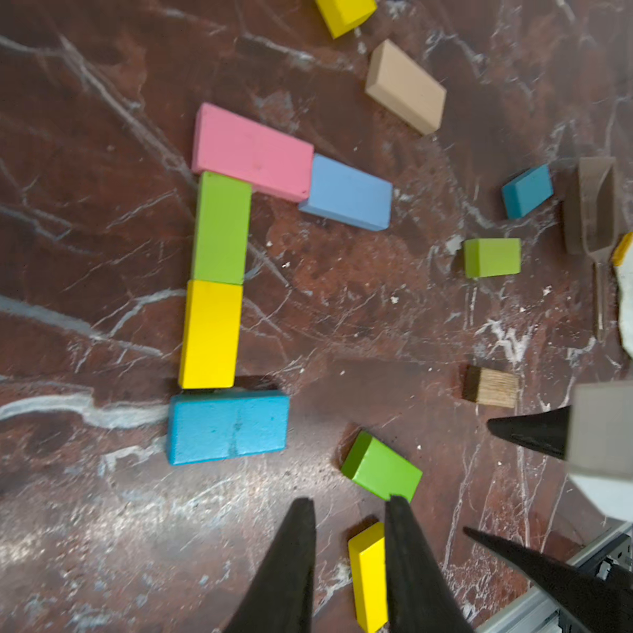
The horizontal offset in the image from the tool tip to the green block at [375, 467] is 1.7 centimeters to the right.
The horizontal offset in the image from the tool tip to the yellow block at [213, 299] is 6.9 centimeters to the left.
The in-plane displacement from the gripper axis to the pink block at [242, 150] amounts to 5.5 centimeters to the left and 7.7 centimeters up.
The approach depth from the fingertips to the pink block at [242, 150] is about 13.5 centimeters.
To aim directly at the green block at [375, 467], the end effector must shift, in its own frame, down.
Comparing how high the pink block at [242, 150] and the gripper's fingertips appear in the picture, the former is higher.
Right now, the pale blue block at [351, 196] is 17.2 centimeters from the gripper tips.
